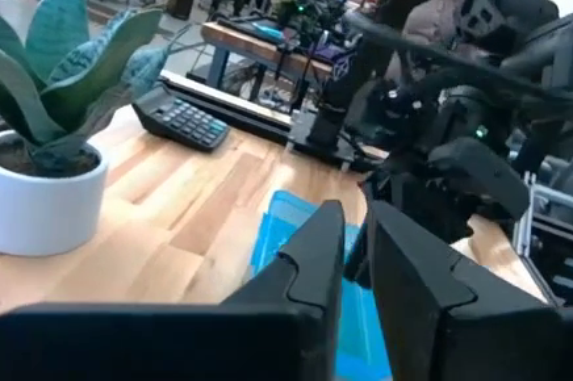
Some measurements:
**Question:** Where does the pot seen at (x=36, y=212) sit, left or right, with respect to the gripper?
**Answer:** left

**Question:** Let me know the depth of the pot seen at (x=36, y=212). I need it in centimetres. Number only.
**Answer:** 33.9

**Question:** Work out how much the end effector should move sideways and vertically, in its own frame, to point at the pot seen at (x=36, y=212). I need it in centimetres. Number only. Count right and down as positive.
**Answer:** -24.2, 10.8

